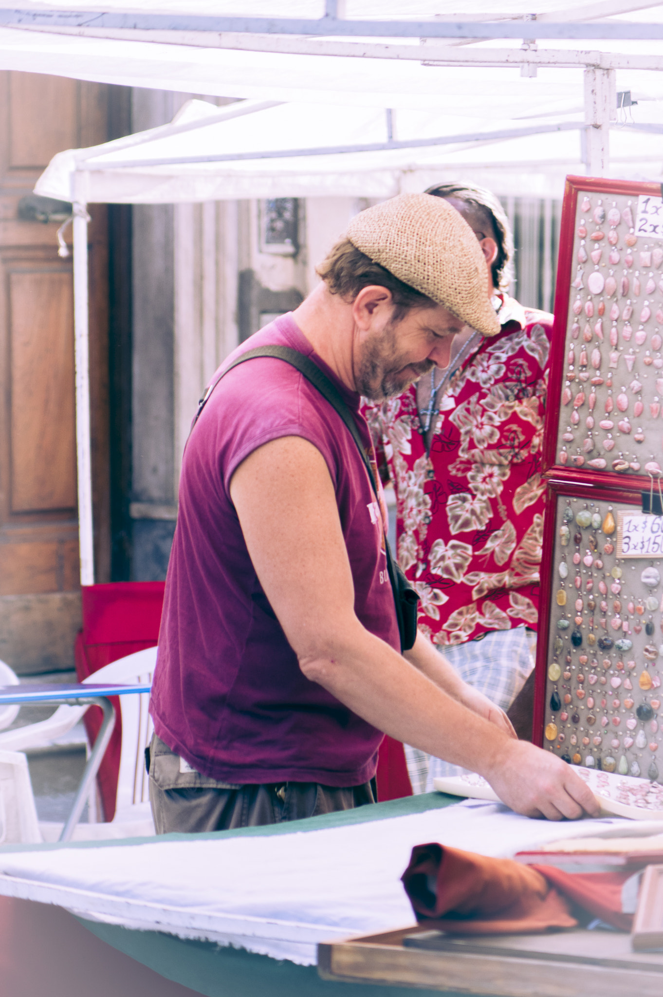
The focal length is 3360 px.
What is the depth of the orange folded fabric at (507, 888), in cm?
388.7
